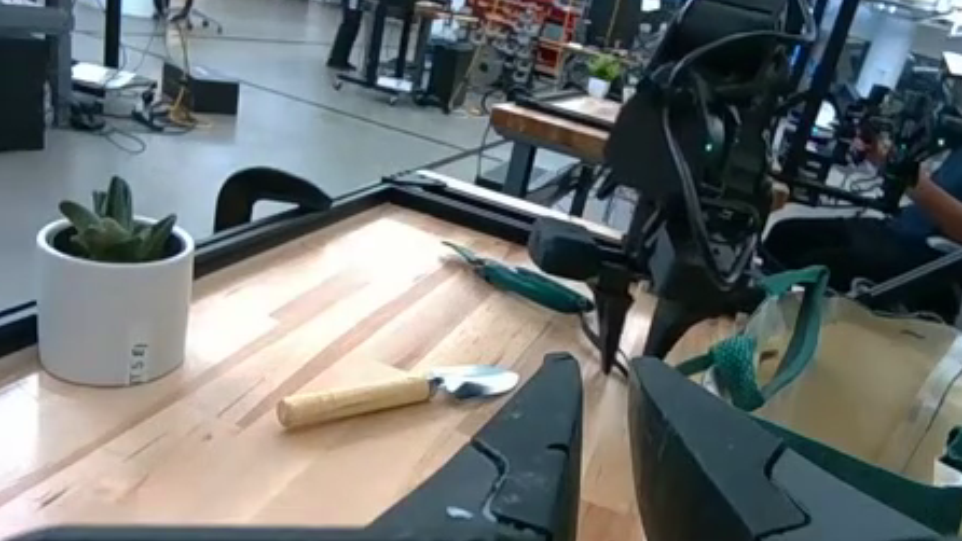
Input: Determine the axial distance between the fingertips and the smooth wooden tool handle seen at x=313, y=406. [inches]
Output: 9.8in.
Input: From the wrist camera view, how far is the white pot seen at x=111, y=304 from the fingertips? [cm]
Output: 36.5cm.
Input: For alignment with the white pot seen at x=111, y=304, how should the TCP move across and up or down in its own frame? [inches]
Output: 9.9in left / 3.4in down.
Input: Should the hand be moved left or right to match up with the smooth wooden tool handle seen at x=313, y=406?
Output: Left.
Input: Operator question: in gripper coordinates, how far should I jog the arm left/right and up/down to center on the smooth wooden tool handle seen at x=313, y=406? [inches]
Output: 5.7in left / 5.8in down.
